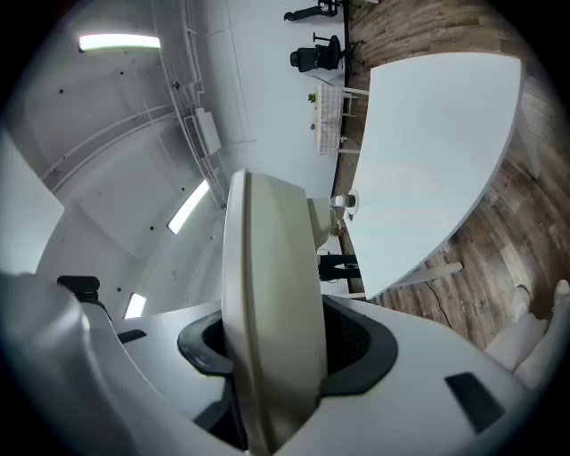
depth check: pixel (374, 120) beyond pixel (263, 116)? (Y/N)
N.
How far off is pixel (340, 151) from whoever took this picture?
About 6.0 feet.
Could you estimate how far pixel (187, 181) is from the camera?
About 7.7 feet.
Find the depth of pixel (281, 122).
About 7.9 feet.
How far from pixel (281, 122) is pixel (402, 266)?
About 10.5 feet.
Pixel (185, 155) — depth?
About 7.4 feet.
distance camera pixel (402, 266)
About 1.2 feet.
